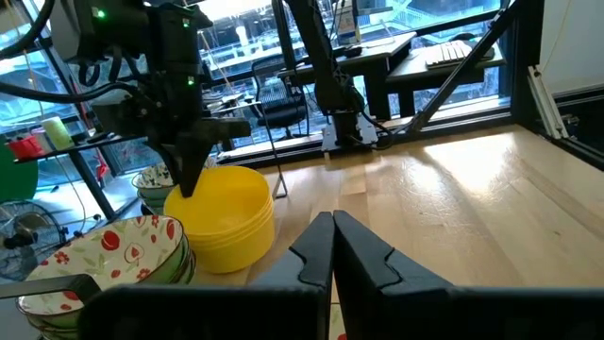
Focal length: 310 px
Query: How far from the camera would you say the flowered bowl near <105, 260> is (cm)? A rough figure will do.
Result: roughly 30 cm
Query: Give me the depth of the spot at <537, 196>. (in cm) A rough figure will do.
Result: roughly 41 cm
Query: Is the spot at <532, 79> at less than 100 cm from the camera? (Y/N)
Result: Y
Query: how far away is the spot at <37, 287> from the camera in this shot
(in cm) A rough figure will do.
Result: roughly 16 cm
Query: Length of the straight line joining the spot at <37, 287> and the flowered bowl near <105, 260> (cm)? A rough figure will do.
Result: roughly 15 cm
Query: Report the point-to-point distance between the spot at <532, 13> and the spot at <353, 270>. (in cm) A rough figure will do.
Result: roughly 69 cm
Query: How far is it from the spot at <532, 79> over to the spot at <537, 196> (cm)? A rough figure will do.
Result: roughly 29 cm
